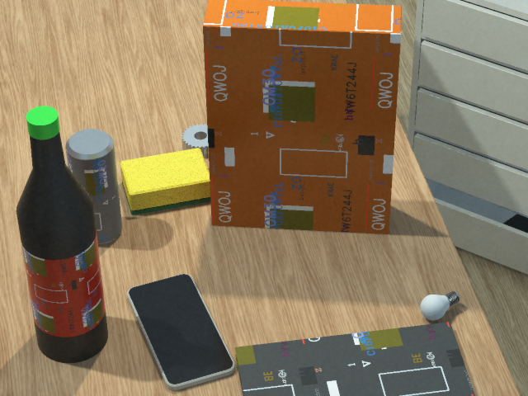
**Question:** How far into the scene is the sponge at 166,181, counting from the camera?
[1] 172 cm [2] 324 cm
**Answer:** [1]

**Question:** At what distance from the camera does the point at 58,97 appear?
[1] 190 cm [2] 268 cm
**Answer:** [1]

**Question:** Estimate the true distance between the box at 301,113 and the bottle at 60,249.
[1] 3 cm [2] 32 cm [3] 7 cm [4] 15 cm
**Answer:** [2]

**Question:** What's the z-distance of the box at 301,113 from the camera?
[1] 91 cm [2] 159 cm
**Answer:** [2]

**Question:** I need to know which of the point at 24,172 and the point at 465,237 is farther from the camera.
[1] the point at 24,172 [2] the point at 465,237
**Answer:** [2]

